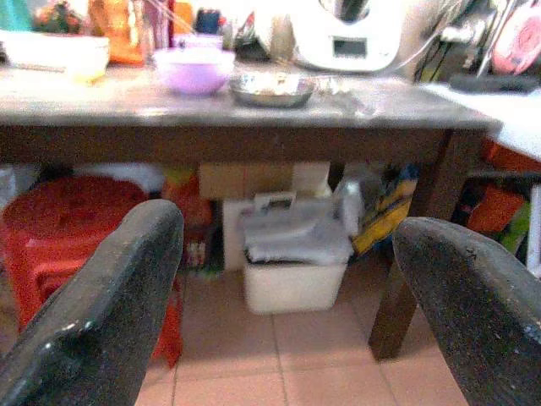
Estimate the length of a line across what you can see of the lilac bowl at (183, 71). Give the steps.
Physical size ≈ 12.9 cm
Edges: (157, 71), (232, 71)
Size in pixels = 232 − 157 = 75 px
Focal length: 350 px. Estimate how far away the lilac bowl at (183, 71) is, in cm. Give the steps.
Distance = focal length × physical size ÷ size in pixels = 350 × 12.9 ÷ 75 = 60.2 cm
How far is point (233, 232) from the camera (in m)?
1.21
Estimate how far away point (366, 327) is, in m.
1.11
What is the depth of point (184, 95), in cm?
63.0
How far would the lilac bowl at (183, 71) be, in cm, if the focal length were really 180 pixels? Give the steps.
Distance = focal length × physical size ÷ size in pixels = 180 × 12.9 ÷ 75 = 31.0 cm
